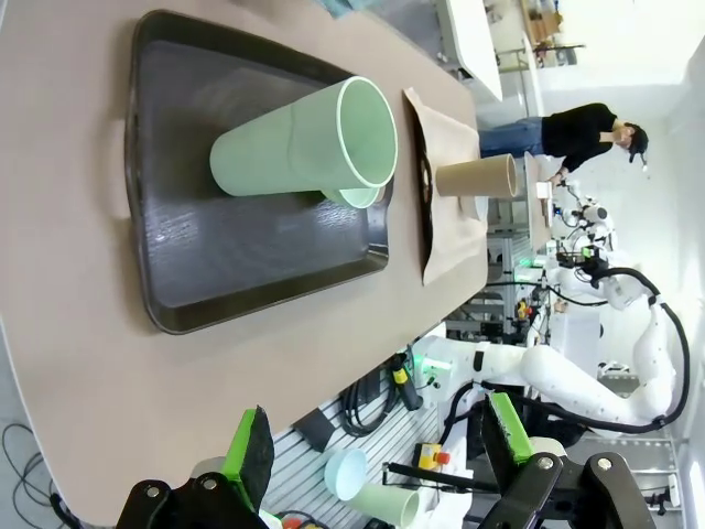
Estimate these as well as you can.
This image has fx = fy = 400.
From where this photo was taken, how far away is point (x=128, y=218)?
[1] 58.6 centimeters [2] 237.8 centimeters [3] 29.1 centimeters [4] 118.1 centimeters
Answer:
[3] 29.1 centimeters
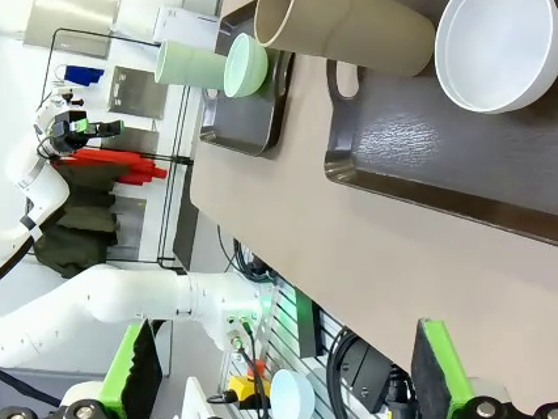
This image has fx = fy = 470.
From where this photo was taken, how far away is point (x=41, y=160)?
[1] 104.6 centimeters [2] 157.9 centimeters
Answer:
[1] 104.6 centimeters
